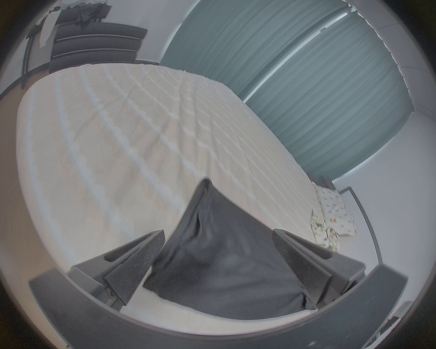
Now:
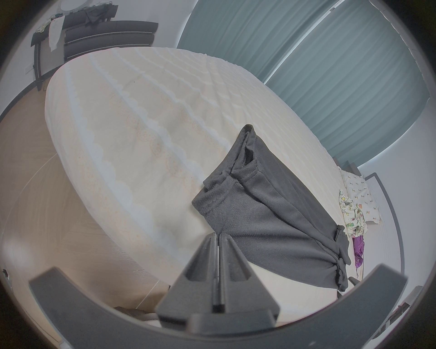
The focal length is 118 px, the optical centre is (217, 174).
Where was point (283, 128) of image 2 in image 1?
[254, 159]
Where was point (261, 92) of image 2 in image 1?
[237, 114]
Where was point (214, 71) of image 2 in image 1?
[187, 94]
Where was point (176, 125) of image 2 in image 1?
[124, 190]
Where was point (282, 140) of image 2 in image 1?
[251, 176]
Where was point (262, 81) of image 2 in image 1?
[242, 99]
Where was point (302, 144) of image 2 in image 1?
[275, 172]
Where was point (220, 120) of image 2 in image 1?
[177, 172]
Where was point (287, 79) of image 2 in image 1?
[267, 98]
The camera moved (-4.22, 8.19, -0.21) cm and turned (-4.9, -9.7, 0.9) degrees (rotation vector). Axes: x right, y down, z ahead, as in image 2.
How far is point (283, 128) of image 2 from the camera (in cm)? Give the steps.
Same point in image 1: (254, 159)
Lens distortion: too large to triangulate
Estimated depth ≈ 40.8 cm
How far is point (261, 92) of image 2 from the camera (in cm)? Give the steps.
Same point in image 1: (237, 114)
Lens distortion: too large to triangulate
Estimated depth ≈ 59.4 cm
